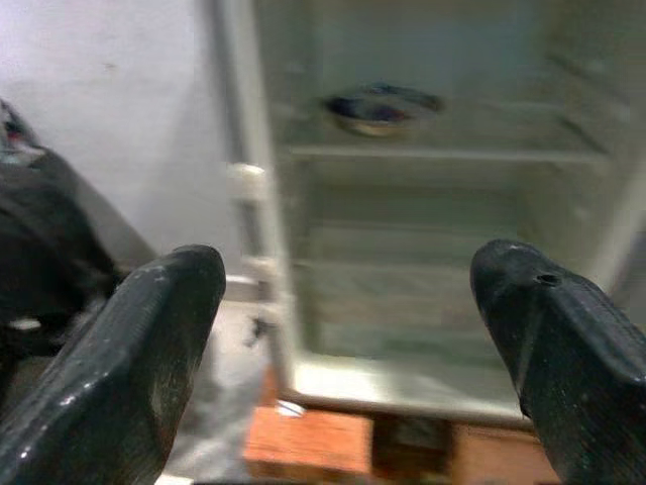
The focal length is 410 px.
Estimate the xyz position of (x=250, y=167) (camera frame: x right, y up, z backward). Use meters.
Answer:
(-0.083, 0.079, -0.450)

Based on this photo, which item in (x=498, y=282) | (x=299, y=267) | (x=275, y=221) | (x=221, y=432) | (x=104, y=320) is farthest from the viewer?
(x=221, y=432)

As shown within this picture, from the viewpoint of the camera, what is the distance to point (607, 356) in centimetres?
6.0

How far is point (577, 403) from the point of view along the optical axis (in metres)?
0.065

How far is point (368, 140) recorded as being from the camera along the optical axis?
53.4 centimetres

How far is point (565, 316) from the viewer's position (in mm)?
68

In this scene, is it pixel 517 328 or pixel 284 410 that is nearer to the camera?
pixel 517 328

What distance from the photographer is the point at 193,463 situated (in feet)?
2.789

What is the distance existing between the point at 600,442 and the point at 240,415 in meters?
0.968

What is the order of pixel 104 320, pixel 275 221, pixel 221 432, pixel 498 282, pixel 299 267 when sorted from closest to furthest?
pixel 104 320, pixel 498 282, pixel 275 221, pixel 299 267, pixel 221 432

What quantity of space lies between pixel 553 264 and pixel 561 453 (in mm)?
34

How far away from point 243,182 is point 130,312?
40.5cm

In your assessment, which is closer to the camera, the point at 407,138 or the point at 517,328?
the point at 517,328

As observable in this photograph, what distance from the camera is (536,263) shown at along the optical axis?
0.083m

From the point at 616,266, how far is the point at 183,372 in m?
0.515

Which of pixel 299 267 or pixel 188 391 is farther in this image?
pixel 299 267

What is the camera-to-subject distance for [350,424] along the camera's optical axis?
0.709 meters

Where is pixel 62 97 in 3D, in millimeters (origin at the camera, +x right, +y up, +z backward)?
(-589, 316, -910)

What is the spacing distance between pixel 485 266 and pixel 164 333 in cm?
7.1

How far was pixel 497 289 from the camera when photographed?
8.9 centimetres

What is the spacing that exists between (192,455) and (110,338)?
0.950m

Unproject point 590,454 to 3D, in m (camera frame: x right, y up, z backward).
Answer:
(0.041, -0.033, -0.064)

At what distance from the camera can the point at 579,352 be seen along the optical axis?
2.54 inches
